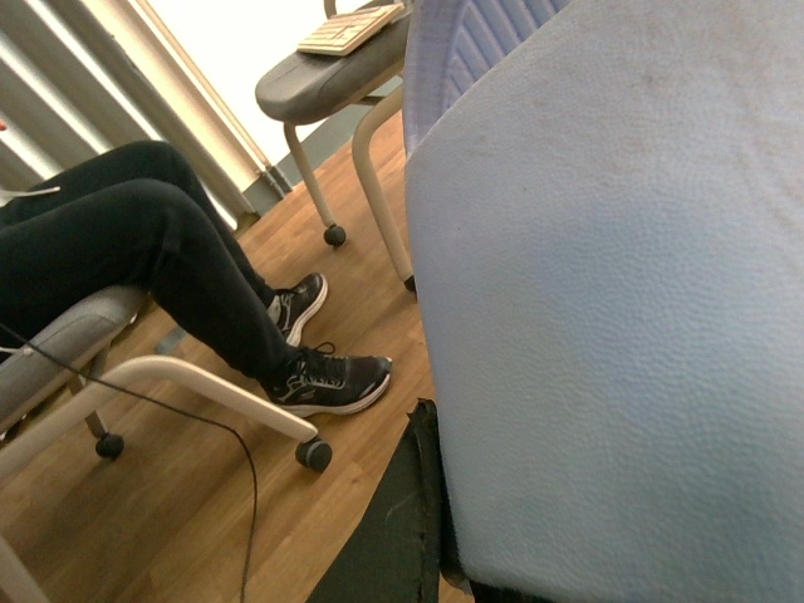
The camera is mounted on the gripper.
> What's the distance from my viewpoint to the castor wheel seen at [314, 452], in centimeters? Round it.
It's roughly 85 cm from the lens.
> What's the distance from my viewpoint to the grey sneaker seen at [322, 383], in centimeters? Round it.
It's roughly 90 cm from the lens.
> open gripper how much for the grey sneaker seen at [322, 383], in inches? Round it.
4 in or so.
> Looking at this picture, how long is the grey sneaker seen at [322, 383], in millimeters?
Around 177 mm, longest side.
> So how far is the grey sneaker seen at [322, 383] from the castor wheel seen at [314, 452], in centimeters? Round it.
The distance is about 12 cm.
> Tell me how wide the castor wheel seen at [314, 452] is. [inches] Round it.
Around 2 in, I'd say.
